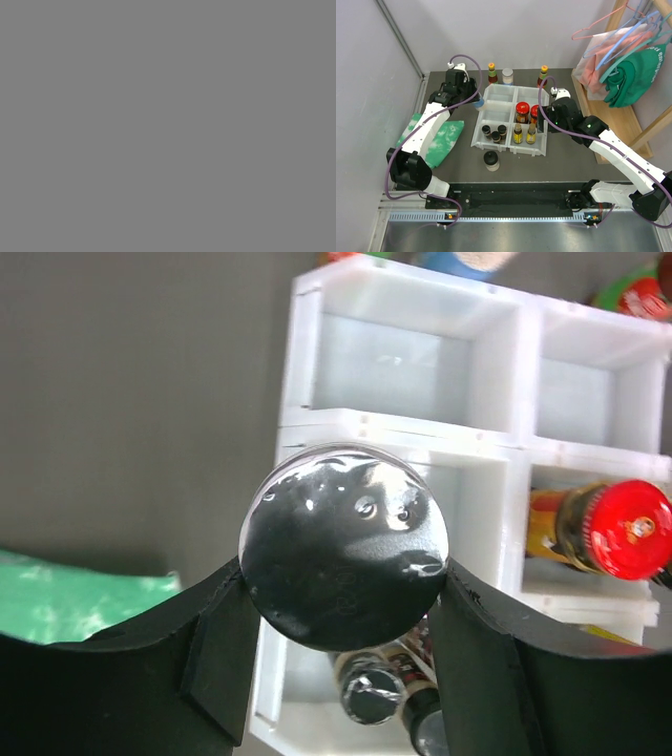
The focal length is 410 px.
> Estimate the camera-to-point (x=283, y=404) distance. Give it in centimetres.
32.3
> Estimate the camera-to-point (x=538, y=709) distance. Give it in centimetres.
5.8
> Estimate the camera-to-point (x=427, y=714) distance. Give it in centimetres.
26.4
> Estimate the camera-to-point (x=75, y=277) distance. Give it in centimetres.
32.0
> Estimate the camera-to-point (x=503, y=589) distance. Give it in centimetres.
30.8
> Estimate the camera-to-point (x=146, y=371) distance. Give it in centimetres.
33.1
